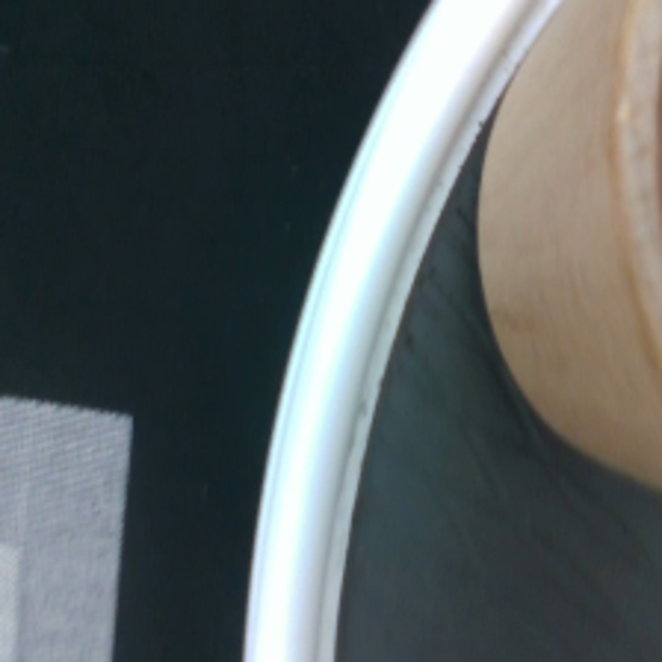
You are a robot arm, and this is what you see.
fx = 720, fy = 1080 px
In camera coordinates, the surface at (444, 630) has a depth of 14.3 cm.
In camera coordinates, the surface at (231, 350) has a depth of 32.1 cm.
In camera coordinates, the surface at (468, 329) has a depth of 14.3 cm.
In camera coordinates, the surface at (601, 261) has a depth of 7.7 cm.
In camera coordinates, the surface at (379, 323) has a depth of 13.9 cm.
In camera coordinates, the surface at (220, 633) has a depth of 31.7 cm.
